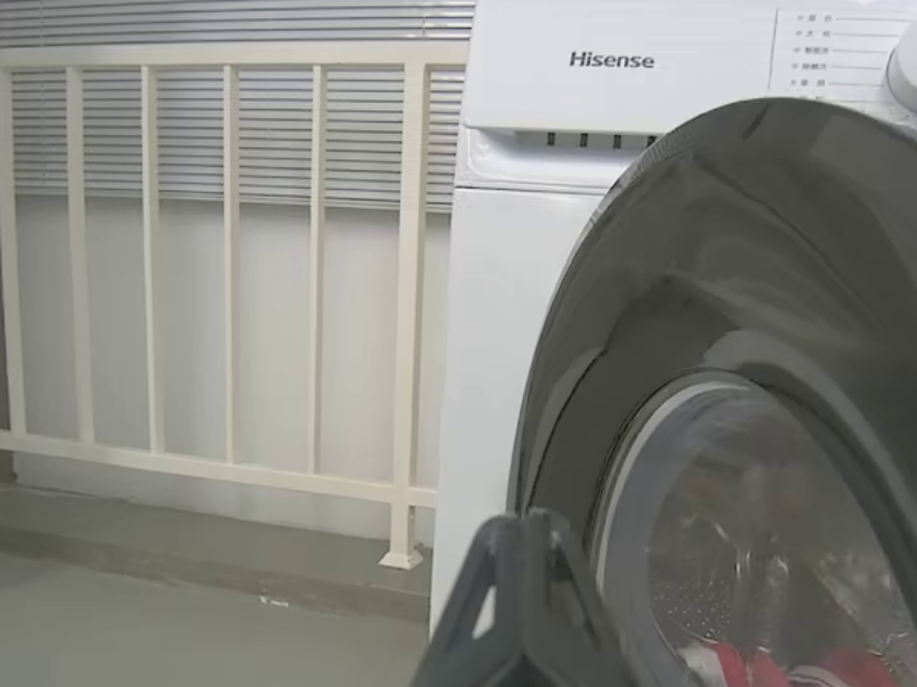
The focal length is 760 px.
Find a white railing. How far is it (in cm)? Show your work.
Pixel: (304, 483)
Endpoints: (188, 43), (188, 476)
Apparent span = 476 - 43 = 433 px
Actual span: about 67.4 cm
Distance from the camera = focal length * actual span / apparent span = 760 * 67.4 / 433 = 118.3 cm
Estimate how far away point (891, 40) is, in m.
0.44
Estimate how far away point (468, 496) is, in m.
0.48
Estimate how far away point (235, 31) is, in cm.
132.6
